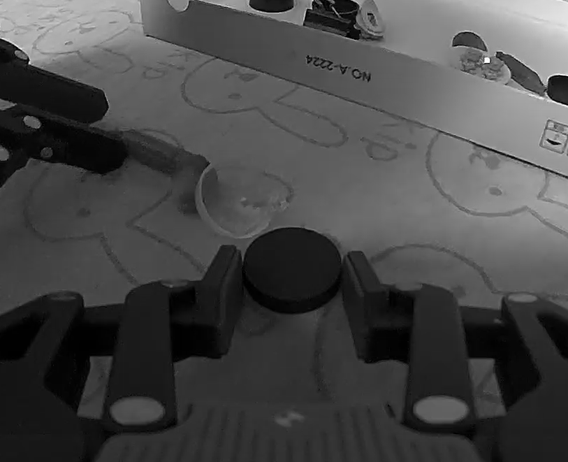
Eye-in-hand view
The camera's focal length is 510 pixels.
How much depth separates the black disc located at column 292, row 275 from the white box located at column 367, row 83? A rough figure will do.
10 cm
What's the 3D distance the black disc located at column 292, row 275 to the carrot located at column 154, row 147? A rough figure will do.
10 cm
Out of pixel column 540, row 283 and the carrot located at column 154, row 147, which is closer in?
pixel column 540, row 283
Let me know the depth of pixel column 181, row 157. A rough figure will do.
21 cm
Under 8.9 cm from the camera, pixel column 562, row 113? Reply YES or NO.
NO
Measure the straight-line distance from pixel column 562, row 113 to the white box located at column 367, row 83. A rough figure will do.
10 cm
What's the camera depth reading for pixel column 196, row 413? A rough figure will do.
6 cm
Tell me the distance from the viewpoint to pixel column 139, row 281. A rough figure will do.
18 cm
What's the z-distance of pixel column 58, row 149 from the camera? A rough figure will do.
18 cm
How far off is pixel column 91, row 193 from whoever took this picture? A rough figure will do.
21 cm
